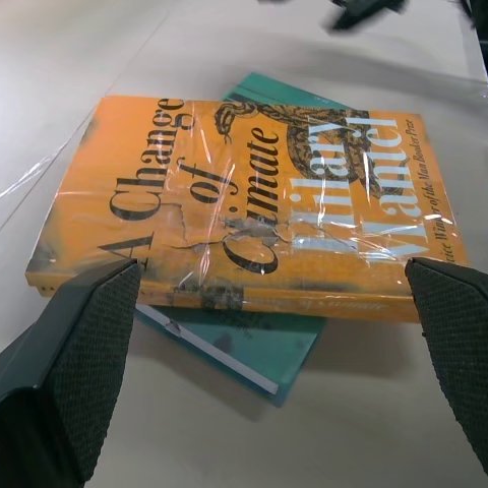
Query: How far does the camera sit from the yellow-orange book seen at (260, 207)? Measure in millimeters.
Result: 229
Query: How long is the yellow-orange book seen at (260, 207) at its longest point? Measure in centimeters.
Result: 22.5
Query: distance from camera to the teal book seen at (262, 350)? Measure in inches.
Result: 8.0
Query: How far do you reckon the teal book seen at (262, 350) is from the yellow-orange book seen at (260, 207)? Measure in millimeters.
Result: 79
